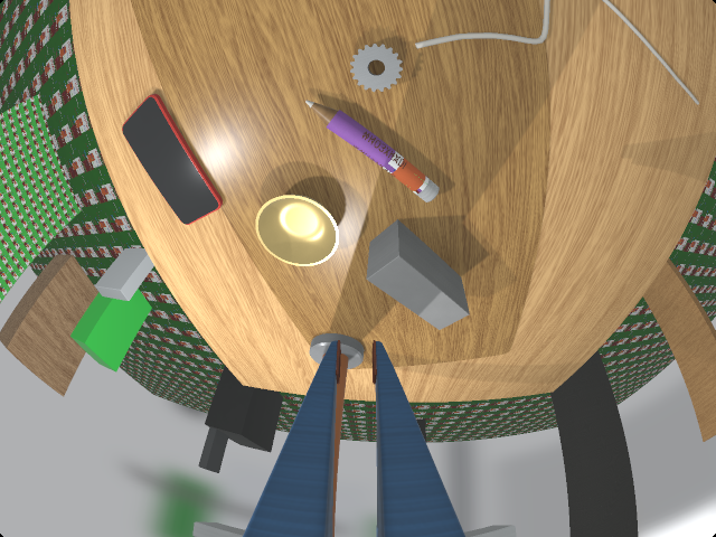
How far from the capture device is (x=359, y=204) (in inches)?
10.46

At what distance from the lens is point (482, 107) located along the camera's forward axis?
18.8 centimetres

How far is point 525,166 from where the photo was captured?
216 mm

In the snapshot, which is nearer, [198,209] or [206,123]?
[206,123]

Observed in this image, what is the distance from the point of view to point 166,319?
6.030ft

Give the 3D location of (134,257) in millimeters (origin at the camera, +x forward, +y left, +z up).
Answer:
(1242, 1295, 62)

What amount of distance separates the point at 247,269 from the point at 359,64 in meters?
0.276

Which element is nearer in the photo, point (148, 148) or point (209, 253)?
point (148, 148)

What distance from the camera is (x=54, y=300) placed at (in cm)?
124.4

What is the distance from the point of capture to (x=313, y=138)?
223 millimetres

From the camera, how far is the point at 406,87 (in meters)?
0.186

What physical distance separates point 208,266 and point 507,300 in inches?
16.38

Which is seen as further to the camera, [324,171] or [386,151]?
[324,171]

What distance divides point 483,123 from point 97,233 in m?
2.134

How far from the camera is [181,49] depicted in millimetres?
159

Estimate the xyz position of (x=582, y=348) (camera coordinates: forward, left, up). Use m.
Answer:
(0.422, -0.462, -0.165)

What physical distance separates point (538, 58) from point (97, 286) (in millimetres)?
1892

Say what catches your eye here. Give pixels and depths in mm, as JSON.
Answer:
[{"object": "phone", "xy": [170, 161], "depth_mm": 232}, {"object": "block", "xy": [416, 276], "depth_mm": 246}, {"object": "marker", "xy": [376, 150], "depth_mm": 209}, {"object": "gear", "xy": [376, 79], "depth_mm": 172}, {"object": "bowl", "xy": [297, 229], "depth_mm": 289}]
